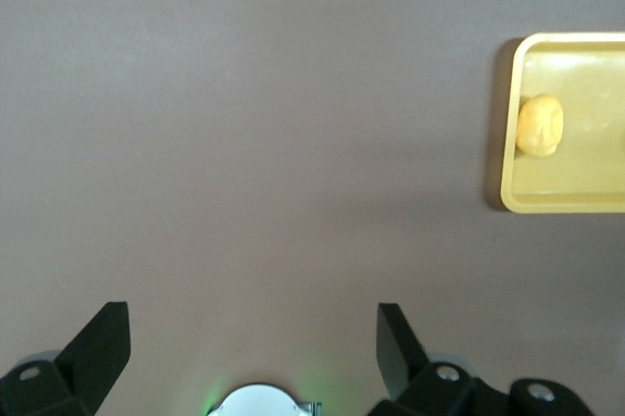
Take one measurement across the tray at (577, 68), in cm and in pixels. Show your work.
Real size ≈ 25.8 cm
Edge pixels: (563, 34), (563, 212)
Size in the image = 212 − 34 = 178 px
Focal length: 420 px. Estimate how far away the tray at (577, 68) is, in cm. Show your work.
Depth = focal length × real size / size in the image = 420 × 25.8 / 178 = 60.9 cm
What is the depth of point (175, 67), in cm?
61.5
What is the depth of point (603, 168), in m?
0.633
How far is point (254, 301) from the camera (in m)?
0.685
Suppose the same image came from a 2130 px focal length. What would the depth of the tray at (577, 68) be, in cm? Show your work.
Depth = focal length × real size / size in the image = 2130 × 25.8 / 178 = 308.7 cm
